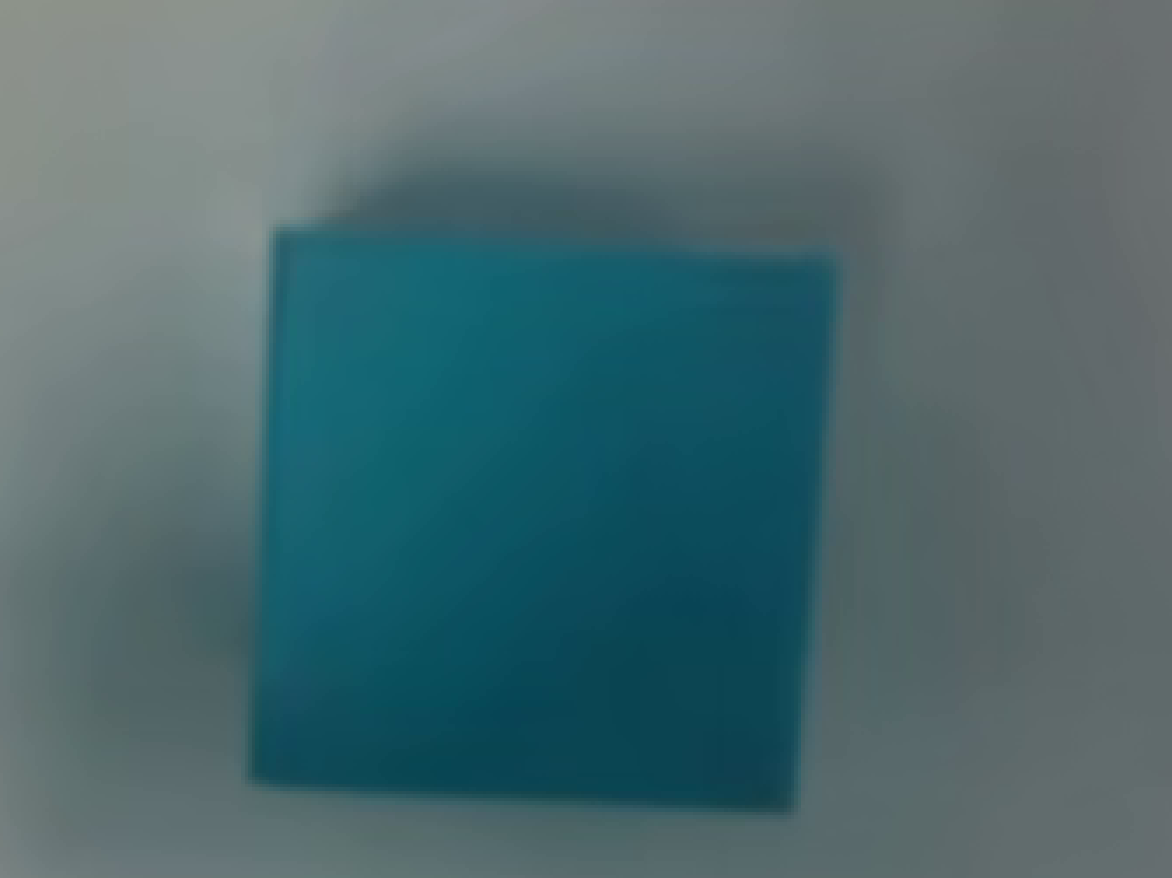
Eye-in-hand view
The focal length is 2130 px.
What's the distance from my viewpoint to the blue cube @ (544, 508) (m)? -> The blue cube @ (544, 508) lies at roughly 0.147 m from the camera.
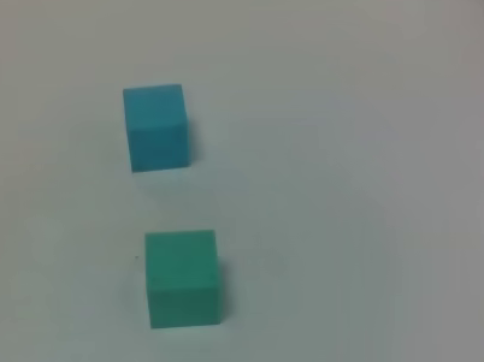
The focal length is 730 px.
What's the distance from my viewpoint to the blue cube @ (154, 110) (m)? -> The blue cube @ (154, 110) lies at roughly 0.486 m from the camera.
